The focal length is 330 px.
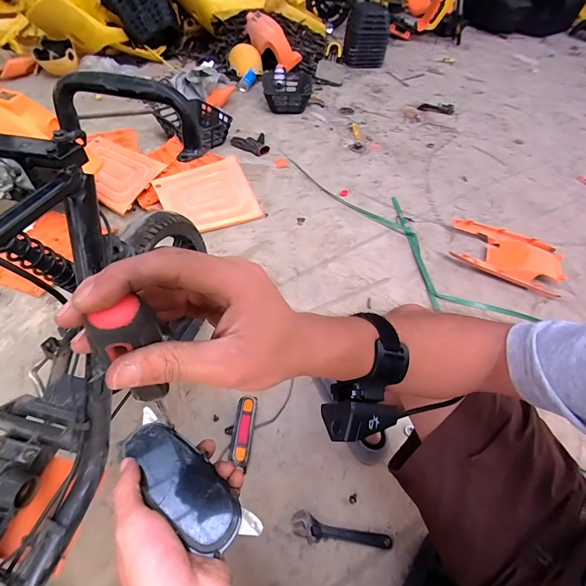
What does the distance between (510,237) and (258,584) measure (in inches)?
51.10

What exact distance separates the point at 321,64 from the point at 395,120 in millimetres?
716

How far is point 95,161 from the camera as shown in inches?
37.77

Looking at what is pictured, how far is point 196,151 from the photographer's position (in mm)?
333

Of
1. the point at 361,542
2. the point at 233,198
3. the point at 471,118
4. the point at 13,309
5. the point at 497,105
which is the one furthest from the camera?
the point at 497,105

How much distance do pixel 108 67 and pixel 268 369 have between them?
2.570 m

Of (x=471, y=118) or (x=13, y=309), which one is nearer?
(x=13, y=309)

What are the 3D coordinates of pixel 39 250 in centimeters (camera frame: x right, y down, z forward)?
(-40.0, -6.8, 51.5)

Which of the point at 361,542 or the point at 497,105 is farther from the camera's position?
the point at 497,105

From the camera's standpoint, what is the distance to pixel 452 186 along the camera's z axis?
1.464 metres

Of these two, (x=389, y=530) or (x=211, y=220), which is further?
(x=211, y=220)

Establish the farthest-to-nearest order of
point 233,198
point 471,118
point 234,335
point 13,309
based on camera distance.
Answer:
point 471,118 → point 233,198 → point 13,309 → point 234,335

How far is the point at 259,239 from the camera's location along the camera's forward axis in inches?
45.84

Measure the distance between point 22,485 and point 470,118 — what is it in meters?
2.496

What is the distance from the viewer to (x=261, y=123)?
67.18 inches

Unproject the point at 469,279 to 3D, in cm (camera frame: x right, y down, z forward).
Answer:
(58.6, -4.5, 108.1)

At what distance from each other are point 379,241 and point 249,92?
57.60 inches

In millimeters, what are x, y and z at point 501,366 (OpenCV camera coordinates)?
(193, 68, 302)

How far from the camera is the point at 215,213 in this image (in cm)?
116.9

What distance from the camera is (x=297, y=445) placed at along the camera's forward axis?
752 mm

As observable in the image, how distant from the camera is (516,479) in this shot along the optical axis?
34.4 centimetres

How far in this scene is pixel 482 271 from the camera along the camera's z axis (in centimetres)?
109.5

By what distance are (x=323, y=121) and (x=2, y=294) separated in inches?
64.27
